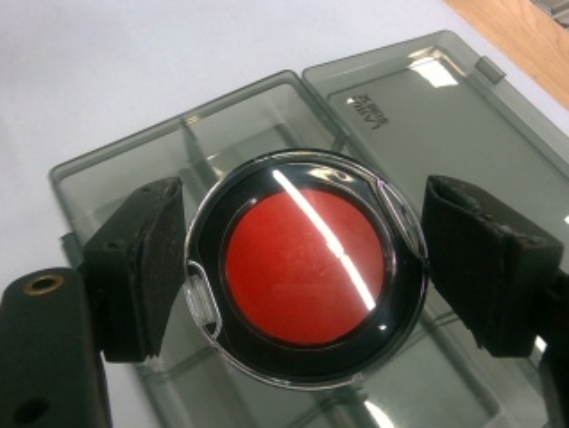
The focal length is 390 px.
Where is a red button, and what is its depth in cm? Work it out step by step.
Position in the image: (305, 253)
Opposite edges: (232, 241), (379, 291)
Span in pixels = √((379 - 232)² + (291 - 241)²) = 155 px
Actual span ≈ 3.4 cm
Distance = focal length · actual span / span in pixels = 390 · 3.4 / 155 = 8.6 cm
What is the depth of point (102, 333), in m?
0.071
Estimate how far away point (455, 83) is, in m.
0.264
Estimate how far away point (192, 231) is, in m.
0.090
